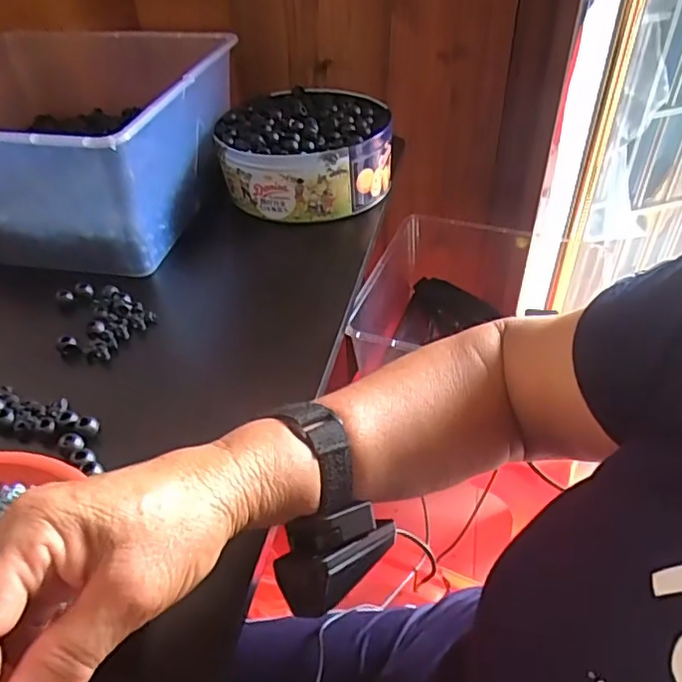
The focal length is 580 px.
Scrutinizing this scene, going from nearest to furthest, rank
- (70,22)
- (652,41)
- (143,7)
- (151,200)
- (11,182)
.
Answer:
1. (11,182)
2. (151,200)
3. (652,41)
4. (70,22)
5. (143,7)

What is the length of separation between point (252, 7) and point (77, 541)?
697 mm

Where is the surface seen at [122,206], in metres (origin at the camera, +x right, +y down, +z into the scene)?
(-0.185, -0.114, 0.495)

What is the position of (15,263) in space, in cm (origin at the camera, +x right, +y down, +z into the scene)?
(-31.3, -7.4, 56.1)

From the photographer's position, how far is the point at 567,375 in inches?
11.36

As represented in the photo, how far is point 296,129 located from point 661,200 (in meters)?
0.630

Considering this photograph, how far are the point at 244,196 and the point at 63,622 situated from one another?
482mm

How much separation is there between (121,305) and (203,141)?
212 mm

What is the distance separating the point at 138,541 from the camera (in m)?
0.222

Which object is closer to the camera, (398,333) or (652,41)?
(652,41)

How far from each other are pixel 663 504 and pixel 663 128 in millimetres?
793

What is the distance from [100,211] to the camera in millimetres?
495

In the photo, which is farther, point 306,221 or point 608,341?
point 306,221

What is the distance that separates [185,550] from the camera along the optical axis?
0.761ft

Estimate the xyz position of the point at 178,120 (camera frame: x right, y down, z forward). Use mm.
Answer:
(-156, -211, 558)

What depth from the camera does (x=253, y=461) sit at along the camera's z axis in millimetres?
269

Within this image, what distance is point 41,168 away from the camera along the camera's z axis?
46.7 cm

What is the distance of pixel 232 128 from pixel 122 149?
19.2 centimetres

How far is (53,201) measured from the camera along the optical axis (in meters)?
0.495

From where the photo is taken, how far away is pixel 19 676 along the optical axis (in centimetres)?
20.5

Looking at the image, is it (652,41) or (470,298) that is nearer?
(652,41)

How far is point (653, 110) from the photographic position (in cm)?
77.9

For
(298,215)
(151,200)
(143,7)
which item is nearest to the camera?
(151,200)
